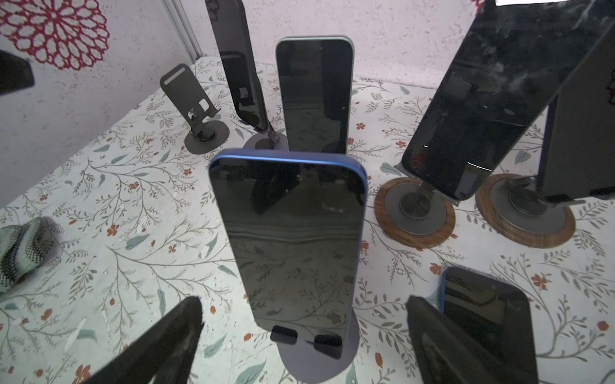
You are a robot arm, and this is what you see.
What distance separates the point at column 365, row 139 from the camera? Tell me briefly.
Roughly 14.0 inches.
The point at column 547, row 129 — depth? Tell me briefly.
That's 7.2 inches.
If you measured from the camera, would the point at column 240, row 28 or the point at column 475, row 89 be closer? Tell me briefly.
Closer: the point at column 475, row 89
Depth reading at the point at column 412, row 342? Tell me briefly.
Depth: 3.6 inches.
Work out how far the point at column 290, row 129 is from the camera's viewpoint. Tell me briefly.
Roughly 9.6 inches.
